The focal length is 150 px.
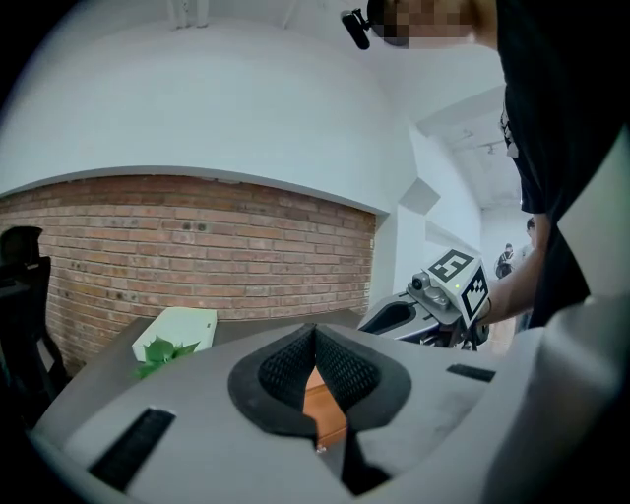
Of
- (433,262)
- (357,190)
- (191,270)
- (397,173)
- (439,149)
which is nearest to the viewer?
(433,262)

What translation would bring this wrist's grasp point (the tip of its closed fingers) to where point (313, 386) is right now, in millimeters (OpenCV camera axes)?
(-12, 267, 174)

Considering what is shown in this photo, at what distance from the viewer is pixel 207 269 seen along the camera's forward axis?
60.9cm

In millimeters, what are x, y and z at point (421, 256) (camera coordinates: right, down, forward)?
(868, 33, 1062)

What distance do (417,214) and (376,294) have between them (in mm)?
721

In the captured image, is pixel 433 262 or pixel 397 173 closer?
pixel 433 262

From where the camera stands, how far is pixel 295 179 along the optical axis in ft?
2.137

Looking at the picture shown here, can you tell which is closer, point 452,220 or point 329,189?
point 329,189

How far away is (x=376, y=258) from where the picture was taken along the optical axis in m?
1.059

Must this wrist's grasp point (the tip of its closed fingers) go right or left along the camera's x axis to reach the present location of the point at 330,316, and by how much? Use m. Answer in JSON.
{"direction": "right", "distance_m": 0.082}

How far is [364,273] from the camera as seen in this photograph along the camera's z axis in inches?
41.87

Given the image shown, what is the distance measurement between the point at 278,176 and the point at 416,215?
1.056 meters

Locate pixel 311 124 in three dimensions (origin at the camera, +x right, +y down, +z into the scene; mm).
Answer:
(-20, -702, 668)

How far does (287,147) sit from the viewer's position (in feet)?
2.042

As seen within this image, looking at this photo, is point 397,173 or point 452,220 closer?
point 397,173

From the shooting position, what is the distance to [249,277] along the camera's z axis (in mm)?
701

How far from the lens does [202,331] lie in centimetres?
42.9

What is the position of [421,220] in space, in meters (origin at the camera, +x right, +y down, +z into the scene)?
(0.877, -0.259, 1.059)

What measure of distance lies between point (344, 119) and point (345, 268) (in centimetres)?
98.4

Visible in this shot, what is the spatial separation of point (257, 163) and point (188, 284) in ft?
2.097

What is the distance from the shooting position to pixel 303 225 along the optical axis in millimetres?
828

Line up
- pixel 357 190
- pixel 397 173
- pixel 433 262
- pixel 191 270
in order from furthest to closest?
pixel 397 173 → pixel 357 190 → pixel 191 270 → pixel 433 262

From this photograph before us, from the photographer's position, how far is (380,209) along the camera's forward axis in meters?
0.912

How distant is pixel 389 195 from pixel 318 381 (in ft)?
3.615

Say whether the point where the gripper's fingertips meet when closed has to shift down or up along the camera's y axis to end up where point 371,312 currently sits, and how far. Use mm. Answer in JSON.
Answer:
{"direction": "down", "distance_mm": 39}

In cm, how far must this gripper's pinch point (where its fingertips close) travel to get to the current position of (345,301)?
94.2

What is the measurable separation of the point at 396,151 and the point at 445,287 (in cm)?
113.4
